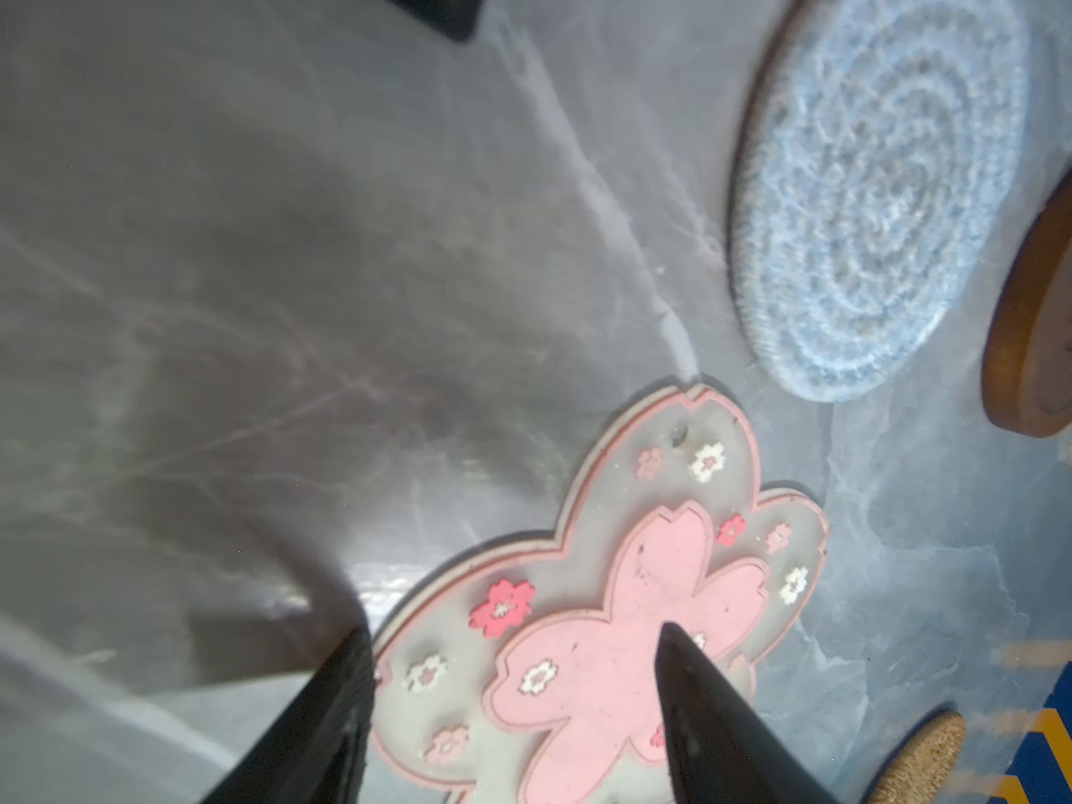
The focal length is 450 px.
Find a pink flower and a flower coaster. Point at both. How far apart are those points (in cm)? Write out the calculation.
Pink flower: at (507, 607), depth ≈ 11.0 cm
Flower coaster: at (516, 685), depth ≈ 11.9 cm
Difference in the image plane ≈ 2.3 cm
Depth difference = 11.9 - 11.0 = 0.9 cm
Total distance = √(difference in the image plane² + depth difference²) = √(2.3² + 0.9²) = 2.5 cm
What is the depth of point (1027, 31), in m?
0.119
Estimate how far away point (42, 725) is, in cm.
7.6
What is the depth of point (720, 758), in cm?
6.8
